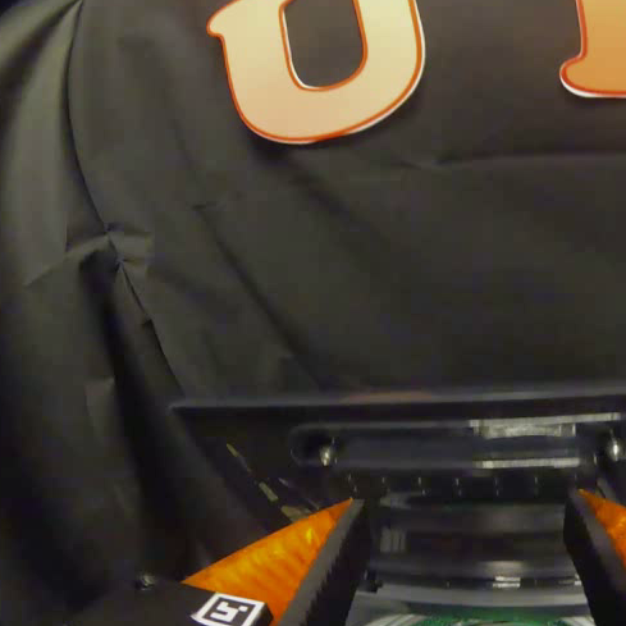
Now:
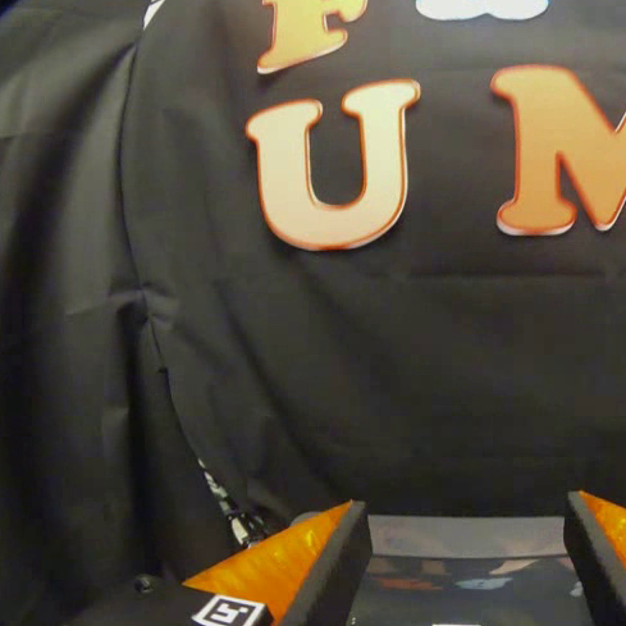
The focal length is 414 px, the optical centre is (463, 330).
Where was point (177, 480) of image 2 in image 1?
[187, 449]
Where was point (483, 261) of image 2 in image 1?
[543, 137]
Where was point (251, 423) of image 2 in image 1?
[263, 371]
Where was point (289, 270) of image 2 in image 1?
[281, 176]
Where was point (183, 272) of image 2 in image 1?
[156, 202]
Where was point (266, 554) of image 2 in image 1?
on the gripper
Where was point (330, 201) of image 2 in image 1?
[322, 82]
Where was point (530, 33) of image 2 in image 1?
out of view
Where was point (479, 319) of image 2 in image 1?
[544, 217]
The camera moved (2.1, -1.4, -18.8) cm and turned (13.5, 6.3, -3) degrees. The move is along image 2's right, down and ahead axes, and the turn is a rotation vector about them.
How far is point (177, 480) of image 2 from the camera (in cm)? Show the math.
Same point in image 1: (187, 449)
Lens distortion: too large to triangulate
Depth by eye: about 68.0 cm
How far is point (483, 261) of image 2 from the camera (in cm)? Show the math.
Same point in image 1: (543, 137)
Lens distortion: too large to triangulate
Depth by eye: about 63.4 cm
